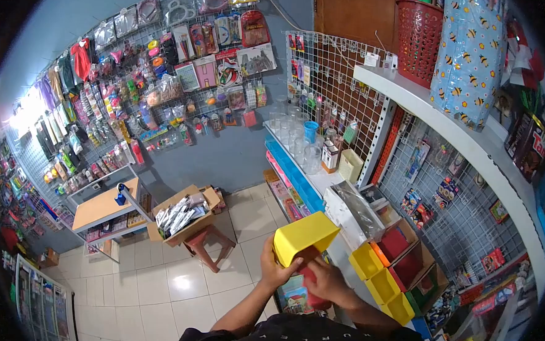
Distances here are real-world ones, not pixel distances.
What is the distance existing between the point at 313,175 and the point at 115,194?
141.6 centimetres

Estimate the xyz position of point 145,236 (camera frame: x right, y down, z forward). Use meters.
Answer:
(-1.398, 0.709, 1.658)

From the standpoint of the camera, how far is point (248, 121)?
4.857 ft

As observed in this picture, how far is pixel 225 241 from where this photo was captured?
1605 mm

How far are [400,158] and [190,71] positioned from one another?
1371 millimetres

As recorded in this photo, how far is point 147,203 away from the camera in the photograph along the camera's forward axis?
1.38m

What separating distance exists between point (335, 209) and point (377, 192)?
1.247ft

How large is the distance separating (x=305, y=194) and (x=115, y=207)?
138.6 cm

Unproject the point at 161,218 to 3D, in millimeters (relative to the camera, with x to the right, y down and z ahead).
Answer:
(-751, 317, 1093)

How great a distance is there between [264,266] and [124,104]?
135.8 centimetres

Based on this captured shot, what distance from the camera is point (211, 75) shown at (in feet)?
3.75

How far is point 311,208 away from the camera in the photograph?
114.2cm

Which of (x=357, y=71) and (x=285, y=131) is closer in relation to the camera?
(x=357, y=71)

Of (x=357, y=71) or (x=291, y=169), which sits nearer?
(x=357, y=71)

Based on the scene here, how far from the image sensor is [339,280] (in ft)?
1.25

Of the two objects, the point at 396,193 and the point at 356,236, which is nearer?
the point at 356,236

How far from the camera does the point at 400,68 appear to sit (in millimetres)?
456

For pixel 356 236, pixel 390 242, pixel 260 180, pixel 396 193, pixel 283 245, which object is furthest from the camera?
pixel 260 180

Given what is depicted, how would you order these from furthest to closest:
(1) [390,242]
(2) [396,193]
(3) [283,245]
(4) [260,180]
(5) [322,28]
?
(4) [260,180] → (5) [322,28] → (2) [396,193] → (1) [390,242] → (3) [283,245]

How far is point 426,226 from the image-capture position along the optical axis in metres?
0.72

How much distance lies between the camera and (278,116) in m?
1.39

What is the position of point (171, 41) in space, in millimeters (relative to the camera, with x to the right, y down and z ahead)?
(-635, -811, 859)

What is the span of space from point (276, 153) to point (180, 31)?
1.15 meters
